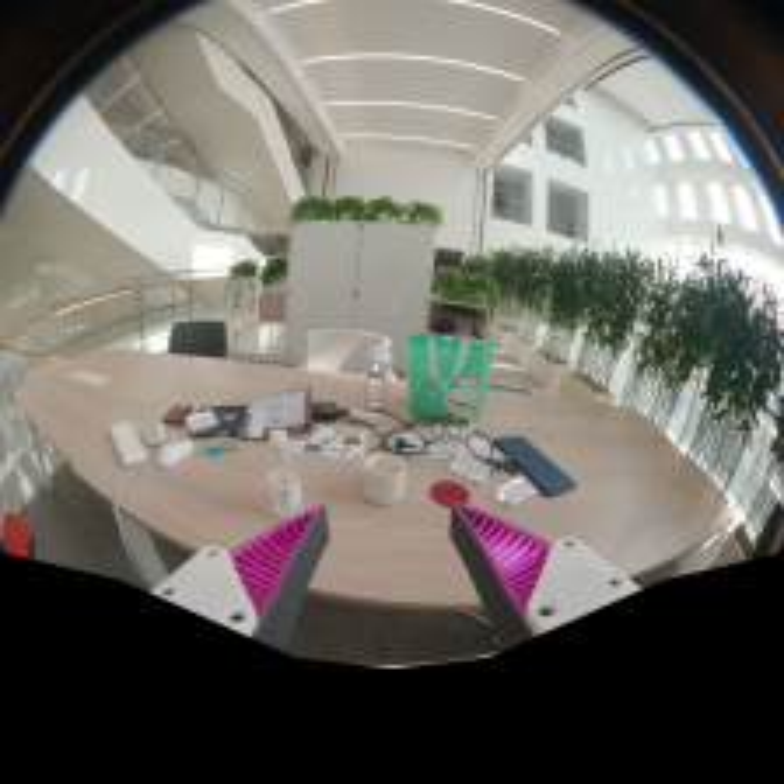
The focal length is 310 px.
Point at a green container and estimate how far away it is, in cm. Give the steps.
Position in the image: (442, 372)
Edge pixels: (407, 373), (484, 381)
Apparent size = sqrt((484 - 407)^2 + (381 - 373)^2) = 77 px
Actual size ≈ 24.2 cm
Depth = focal length * actual size / apparent size = 310 * 24.2 / 77 = 97.4 cm
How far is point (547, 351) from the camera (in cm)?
368.8
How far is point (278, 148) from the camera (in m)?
3.842
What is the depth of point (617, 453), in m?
0.841
